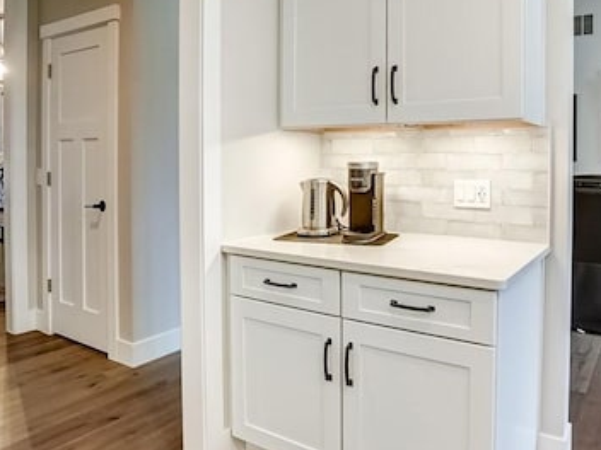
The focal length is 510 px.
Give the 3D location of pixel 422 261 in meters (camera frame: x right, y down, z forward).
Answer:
(0.40, 0.12, 1.66)

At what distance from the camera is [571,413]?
2430mm

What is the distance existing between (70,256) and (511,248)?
287 cm

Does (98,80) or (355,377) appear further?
(98,80)

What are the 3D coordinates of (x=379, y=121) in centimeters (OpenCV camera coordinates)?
(32, -41, 200)

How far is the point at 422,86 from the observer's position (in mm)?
1858

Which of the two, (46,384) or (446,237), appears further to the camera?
(46,384)

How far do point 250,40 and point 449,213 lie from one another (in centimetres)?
112

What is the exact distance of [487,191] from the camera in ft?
6.62

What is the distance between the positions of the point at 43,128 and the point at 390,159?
258cm

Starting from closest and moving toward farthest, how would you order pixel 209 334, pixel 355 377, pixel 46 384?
pixel 355 377, pixel 209 334, pixel 46 384

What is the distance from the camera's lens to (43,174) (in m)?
3.75

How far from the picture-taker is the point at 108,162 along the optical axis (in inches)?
128

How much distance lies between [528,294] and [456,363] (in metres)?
0.46

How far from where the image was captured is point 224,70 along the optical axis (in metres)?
2.04

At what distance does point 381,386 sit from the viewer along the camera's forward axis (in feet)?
5.57

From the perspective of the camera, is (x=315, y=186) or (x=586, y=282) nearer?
(x=315, y=186)

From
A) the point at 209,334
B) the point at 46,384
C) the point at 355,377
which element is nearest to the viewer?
the point at 355,377

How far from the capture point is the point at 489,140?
200cm

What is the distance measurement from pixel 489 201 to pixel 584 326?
2.09m

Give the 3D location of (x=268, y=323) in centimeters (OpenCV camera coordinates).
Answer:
(-10, 36, 200)

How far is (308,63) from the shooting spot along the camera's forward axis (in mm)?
2180

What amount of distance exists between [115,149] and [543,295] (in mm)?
2501
